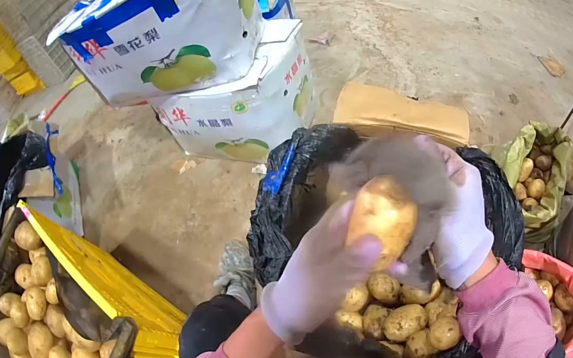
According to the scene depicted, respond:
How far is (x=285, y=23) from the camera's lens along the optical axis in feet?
2.91

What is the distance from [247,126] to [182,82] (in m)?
0.21

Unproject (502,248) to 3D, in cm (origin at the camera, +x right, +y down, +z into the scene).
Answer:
(37.0, 10.7, 45.1)

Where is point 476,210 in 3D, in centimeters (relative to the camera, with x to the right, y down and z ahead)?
(16.2, 2.2, 24.0)

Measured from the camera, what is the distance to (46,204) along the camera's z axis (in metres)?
0.93

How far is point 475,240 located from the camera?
235 mm

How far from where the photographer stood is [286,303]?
256 millimetres

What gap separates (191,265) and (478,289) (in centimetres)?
85.0

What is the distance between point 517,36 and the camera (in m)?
1.35

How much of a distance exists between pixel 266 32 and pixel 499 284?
885 millimetres

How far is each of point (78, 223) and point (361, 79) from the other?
1.25m

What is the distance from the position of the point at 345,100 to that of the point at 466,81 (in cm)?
80.9

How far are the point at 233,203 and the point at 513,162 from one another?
2.677ft

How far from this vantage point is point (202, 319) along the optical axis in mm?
352

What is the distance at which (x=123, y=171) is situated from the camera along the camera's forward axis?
1.21 metres

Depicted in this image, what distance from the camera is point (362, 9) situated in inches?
60.69

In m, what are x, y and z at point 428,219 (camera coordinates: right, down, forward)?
(0.110, 0.029, 0.231)

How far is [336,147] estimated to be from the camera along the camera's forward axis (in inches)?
24.88
